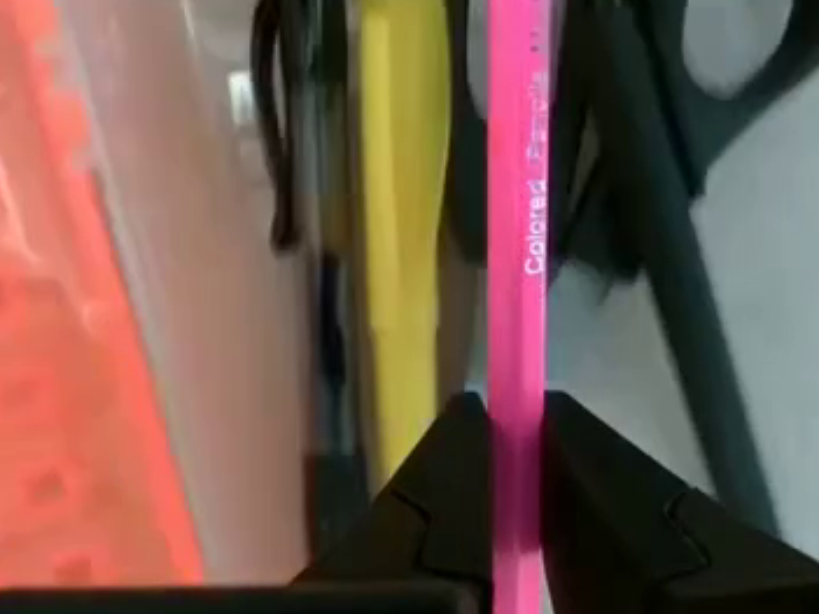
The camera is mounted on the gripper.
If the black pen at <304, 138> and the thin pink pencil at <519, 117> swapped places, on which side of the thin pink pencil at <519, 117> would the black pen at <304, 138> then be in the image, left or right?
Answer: right
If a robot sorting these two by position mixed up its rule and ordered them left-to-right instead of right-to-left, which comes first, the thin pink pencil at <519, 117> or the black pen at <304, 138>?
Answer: the black pen
